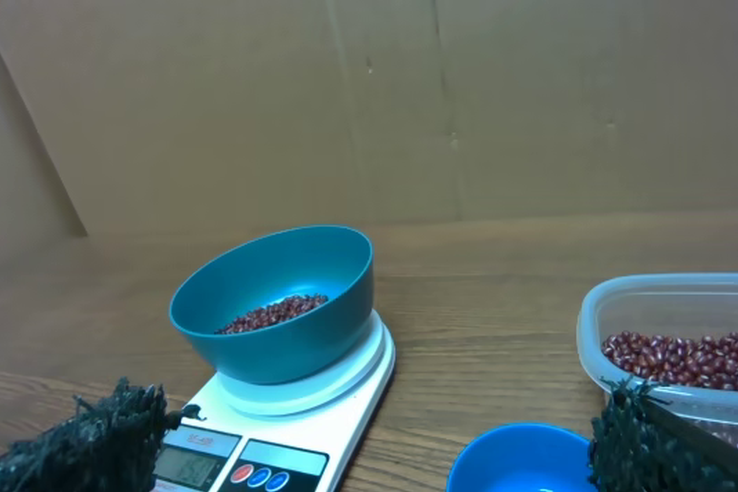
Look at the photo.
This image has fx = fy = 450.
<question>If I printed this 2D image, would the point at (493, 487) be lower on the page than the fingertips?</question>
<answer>yes</answer>
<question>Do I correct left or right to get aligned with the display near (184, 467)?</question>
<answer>left</answer>
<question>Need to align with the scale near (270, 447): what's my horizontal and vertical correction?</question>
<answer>left by 0.082 m; down by 0.185 m</answer>
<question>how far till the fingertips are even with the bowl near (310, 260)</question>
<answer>0.328 m</answer>
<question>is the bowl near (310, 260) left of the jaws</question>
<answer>yes</answer>
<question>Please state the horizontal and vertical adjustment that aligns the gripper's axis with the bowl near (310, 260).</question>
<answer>left by 0.078 m; down by 0.126 m</answer>
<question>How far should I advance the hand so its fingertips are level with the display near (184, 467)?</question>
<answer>0.148 m</answer>
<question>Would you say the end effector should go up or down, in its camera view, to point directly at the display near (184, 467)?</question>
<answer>down</answer>
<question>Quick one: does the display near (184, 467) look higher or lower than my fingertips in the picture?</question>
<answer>lower</answer>
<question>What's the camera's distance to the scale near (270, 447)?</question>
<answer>0.311 m</answer>
